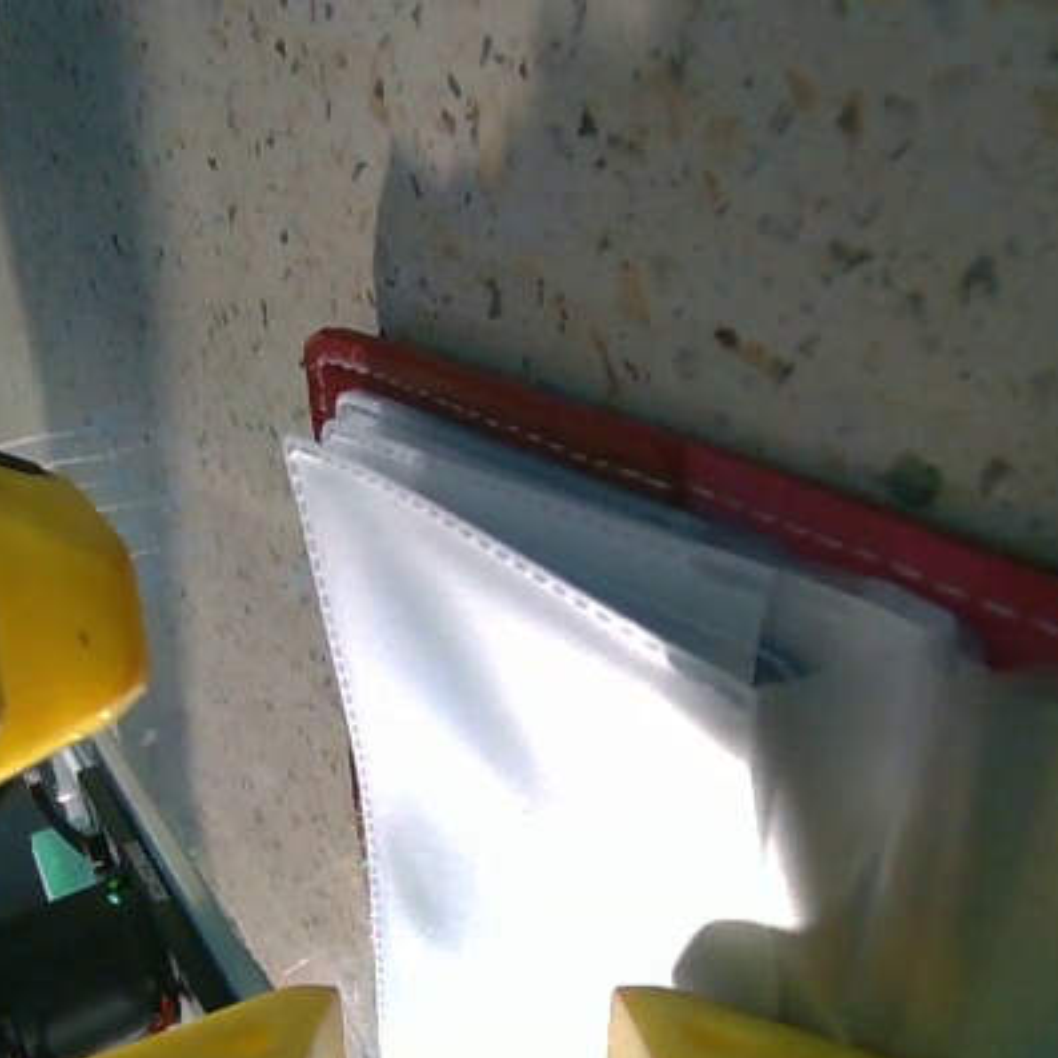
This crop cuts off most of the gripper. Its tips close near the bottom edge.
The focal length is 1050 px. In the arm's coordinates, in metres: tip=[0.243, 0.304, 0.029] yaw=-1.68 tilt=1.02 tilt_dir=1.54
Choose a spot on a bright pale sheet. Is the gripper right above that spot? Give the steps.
Bright pale sheet: at (539, 774)
Going straight down, the gripper lands at: (618, 964)
Offset right in the picture ≈ -0.011 m
Offset up in the picture ≈ 0.017 m
Picture right, in the arm's axes = (cos(yaw), sin(yaw)) = (cos(-1.68), sin(-1.68)) = (-0.109, -0.994)
Picture up, in the arm's axes = (-sin(yaw), cos(yaw)) = (0.994, -0.109)
Move = offset right × picture right + offset up × picture up = -0.011 × (-0.109, -0.994) + 0.017 × (0.994, -0.109) = (0.018, 0.009) m
New position = tip + move = (0.243, 0.304) + (0.018, 0.009) = (0.261, 0.313) m
Distance to move = √(0.018² + 0.009²) = 0.02012 m
Lined up (within 0.02 m)? 0.02012 ≥ 0.02, so no
